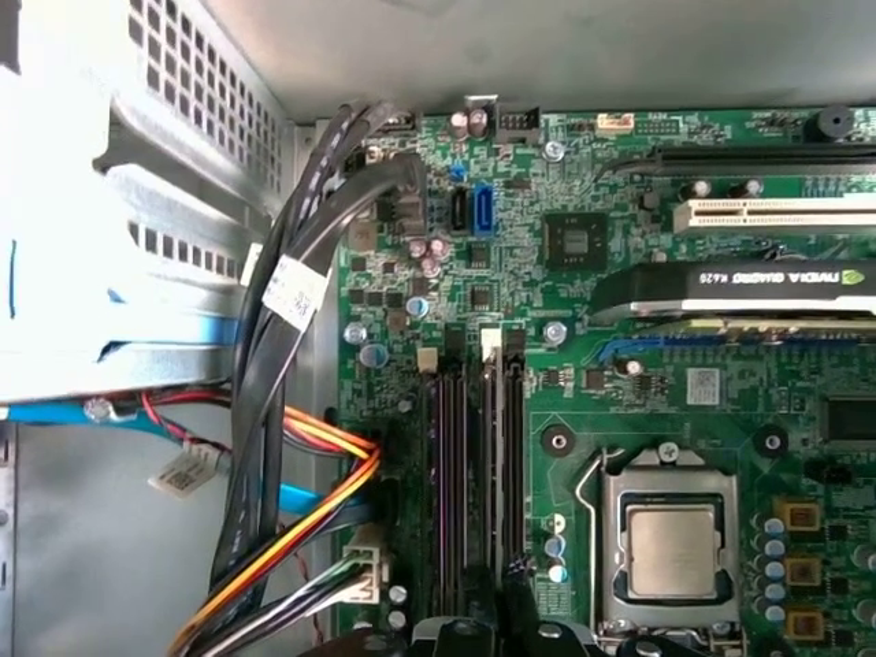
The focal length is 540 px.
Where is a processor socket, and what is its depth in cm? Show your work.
Pixel: (671, 516)
Edge pixels: (670, 466), (670, 627)
Apparent size = 627 − 466 = 161 px
Real size ≈ 5.6 cm
Distance = focal length × real size / apparent size = 540 × 5.6 / 161 = 18.8 cm
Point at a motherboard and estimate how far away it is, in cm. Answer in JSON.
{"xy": [607, 370], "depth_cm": 19.1}
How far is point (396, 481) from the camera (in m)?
0.19
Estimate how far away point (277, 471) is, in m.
0.15
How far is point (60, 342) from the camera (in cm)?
8.8
